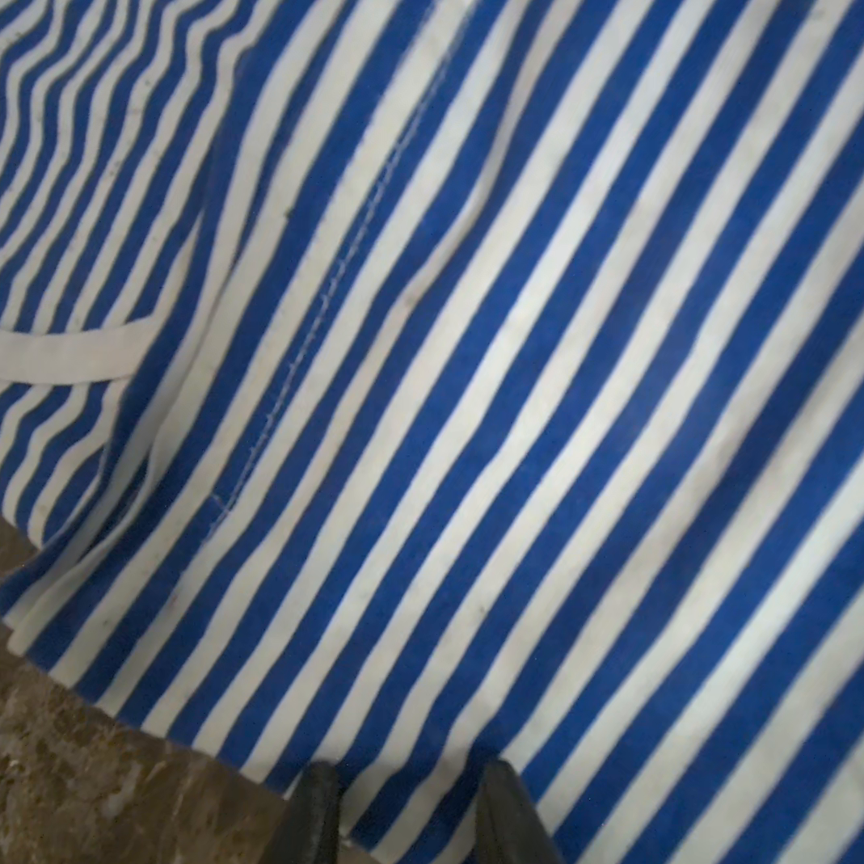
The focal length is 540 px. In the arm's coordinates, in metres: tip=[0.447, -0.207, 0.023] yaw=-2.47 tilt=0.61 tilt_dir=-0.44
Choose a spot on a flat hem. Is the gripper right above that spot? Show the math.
Flat hem: pixel (394, 820)
Where the gripper would land: (417, 773)
Gap right in the image ≈ -0.005 m
Gap up in the image ≈ -0.009 m
Image right, in the arm's axes = (cos(yaw), sin(yaw)) = (cos(-2.47), sin(-2.47)) = (-0.783, -0.622)
Image up, in the arm's axes = (-sin(yaw), cos(yaw)) = (0.622, -0.783)
Move = gap right * image right + gap up * image up = -0.005 * (-0.783, -0.622) + (-0.009) * (0.622, -0.783) = (-0.002, 0.010) m
Target = tip + move = (0.447, -0.207) + (-0.002, 0.010) = (0.445, -0.197) m
Distance to move = sqrt((-0.002)^2 + 0.010^2) = 0.010 m
Lined up (within 0.02 m)? 0.010 < 0.02, so yes
